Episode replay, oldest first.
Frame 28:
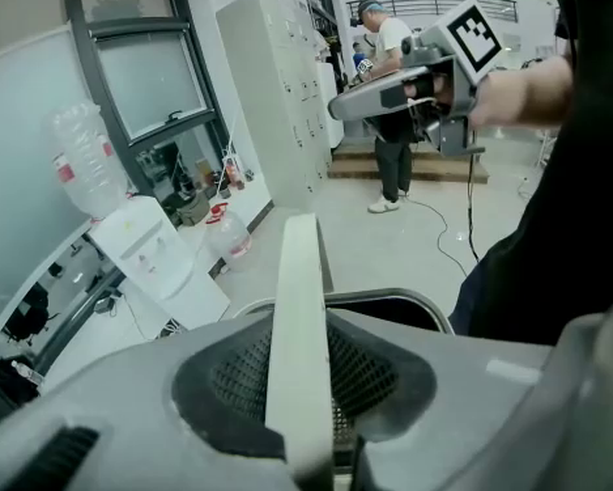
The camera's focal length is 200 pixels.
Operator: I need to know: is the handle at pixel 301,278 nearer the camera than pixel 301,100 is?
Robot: Yes
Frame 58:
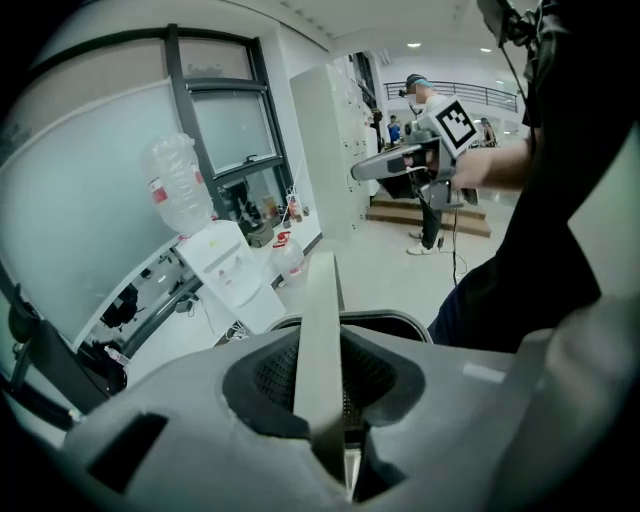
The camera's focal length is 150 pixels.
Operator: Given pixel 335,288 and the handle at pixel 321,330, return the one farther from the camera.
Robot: pixel 335,288
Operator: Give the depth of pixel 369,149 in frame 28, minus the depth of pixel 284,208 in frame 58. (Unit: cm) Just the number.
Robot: 70.9
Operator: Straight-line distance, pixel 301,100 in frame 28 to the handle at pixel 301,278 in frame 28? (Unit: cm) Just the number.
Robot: 181.9
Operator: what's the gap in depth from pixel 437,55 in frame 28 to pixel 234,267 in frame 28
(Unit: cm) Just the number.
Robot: 132.3
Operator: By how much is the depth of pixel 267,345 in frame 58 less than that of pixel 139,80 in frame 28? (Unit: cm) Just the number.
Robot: 74.1
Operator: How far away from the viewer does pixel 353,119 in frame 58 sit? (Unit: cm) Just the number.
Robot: 131.4
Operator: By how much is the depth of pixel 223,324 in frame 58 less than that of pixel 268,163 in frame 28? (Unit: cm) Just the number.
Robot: 70.0
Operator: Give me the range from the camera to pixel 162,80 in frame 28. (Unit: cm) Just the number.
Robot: 96.6
